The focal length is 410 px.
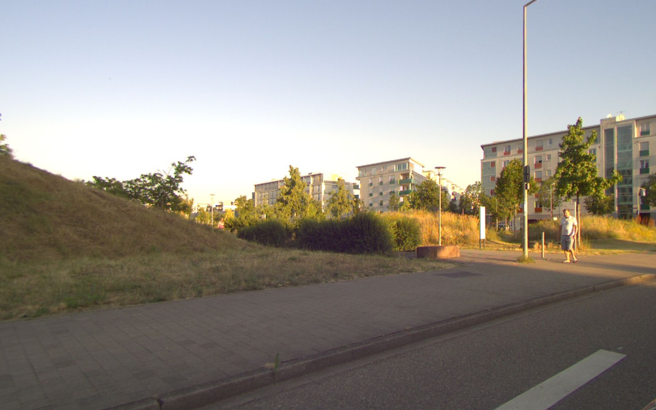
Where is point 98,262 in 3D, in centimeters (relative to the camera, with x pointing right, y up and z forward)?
(-598, -145, 1048)

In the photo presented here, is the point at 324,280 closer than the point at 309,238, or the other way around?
the point at 324,280

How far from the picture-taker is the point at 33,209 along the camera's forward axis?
1377cm

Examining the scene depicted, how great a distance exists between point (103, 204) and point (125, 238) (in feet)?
9.02

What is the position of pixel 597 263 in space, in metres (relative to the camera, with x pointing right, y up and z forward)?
(8.54, -1.80, 13.25)

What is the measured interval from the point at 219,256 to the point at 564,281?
29.2 feet

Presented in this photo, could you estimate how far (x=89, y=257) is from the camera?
11.1 meters

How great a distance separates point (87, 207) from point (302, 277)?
1089 centimetres

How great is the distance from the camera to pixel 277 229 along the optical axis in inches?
820

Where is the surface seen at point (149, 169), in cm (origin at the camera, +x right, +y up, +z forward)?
(-1049, 198, 2386)

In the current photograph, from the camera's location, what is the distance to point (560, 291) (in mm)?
7818

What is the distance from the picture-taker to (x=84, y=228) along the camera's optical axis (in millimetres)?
13810

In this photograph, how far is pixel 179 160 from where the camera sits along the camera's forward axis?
2013 cm

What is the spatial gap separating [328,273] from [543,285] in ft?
14.6

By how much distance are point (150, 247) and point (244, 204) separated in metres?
54.3

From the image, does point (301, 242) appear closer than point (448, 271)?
No

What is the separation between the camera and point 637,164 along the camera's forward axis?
6857cm

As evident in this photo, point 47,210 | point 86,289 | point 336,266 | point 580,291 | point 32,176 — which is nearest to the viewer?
point 86,289

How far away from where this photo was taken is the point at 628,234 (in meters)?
28.9

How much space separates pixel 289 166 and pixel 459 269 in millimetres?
29561

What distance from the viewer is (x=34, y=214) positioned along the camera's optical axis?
13.3 m

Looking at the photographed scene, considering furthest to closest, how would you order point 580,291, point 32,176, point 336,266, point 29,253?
point 32,176 > point 29,253 > point 336,266 > point 580,291
